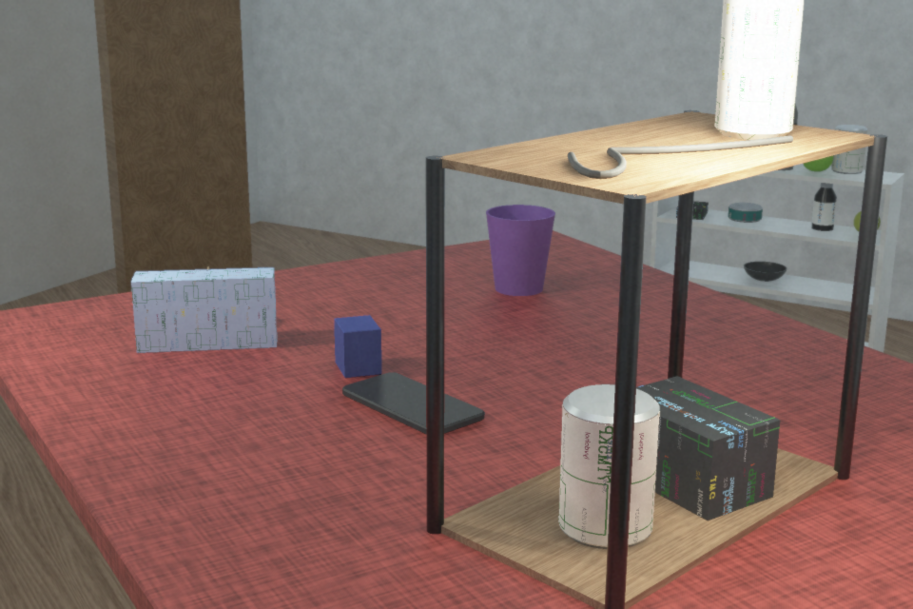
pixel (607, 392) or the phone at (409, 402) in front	pixel (607, 392)
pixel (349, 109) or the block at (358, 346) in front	the block at (358, 346)
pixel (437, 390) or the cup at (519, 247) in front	pixel (437, 390)
